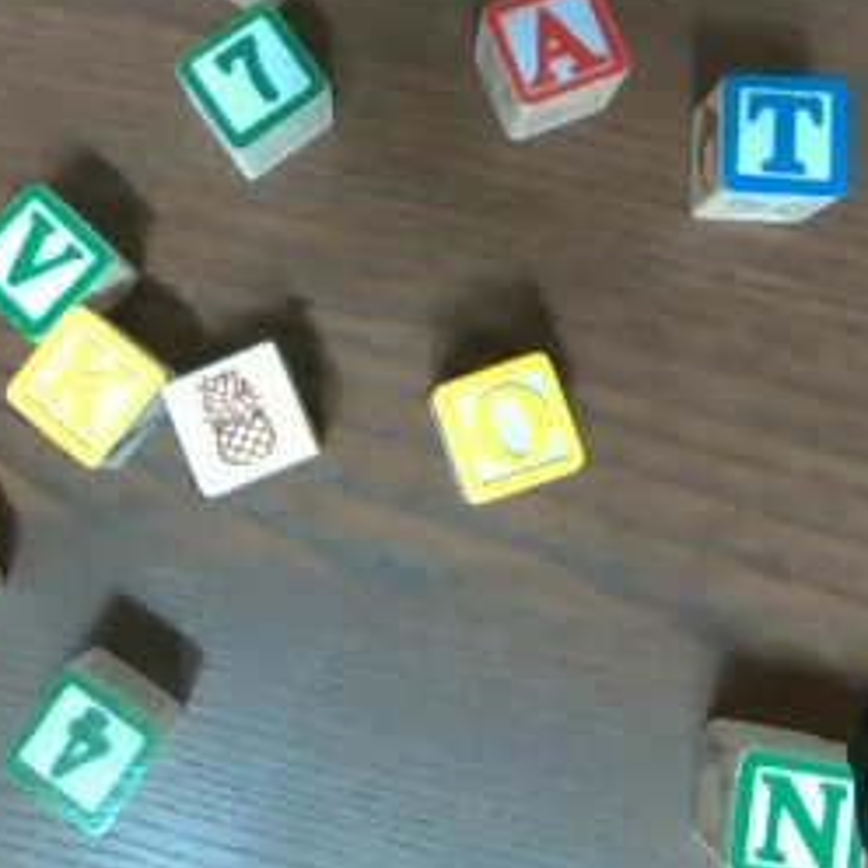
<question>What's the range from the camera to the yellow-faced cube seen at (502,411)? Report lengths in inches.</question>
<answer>Around 10.8 inches.</answer>
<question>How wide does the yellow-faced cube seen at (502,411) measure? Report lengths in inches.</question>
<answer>Around 1.2 inches.</answer>
